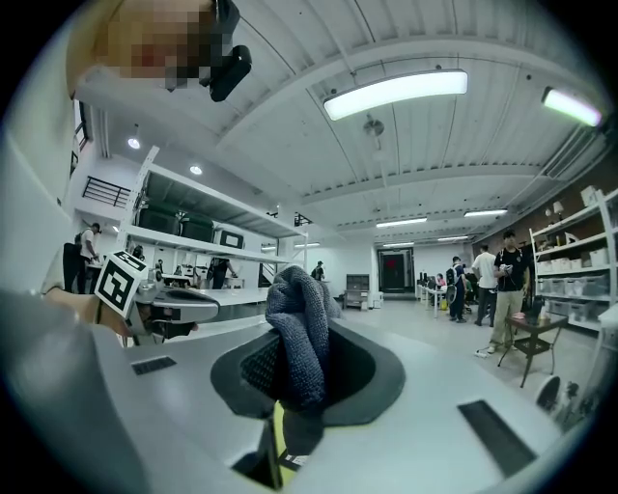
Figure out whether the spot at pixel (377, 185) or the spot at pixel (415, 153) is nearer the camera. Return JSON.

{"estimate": "spot at pixel (415, 153)"}

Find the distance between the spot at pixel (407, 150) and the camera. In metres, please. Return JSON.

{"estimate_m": 1.60}

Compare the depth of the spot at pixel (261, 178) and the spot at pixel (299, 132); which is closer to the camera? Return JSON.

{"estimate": "spot at pixel (299, 132)"}

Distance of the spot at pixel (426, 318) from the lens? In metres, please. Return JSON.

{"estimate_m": 3.15}

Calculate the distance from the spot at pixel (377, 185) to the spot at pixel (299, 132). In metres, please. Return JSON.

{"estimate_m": 1.53}

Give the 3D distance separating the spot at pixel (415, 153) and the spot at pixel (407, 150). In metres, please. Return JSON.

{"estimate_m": 0.17}

